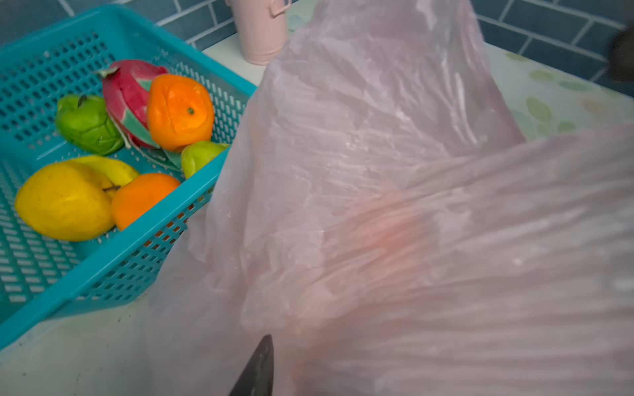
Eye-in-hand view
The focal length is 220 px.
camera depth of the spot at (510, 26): 435 mm
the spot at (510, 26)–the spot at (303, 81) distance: 585 mm
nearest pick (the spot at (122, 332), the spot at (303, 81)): the spot at (303, 81)
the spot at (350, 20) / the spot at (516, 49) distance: 573 mm
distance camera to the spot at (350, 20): 105 mm
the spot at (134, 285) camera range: 207 mm
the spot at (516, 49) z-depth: 448 mm
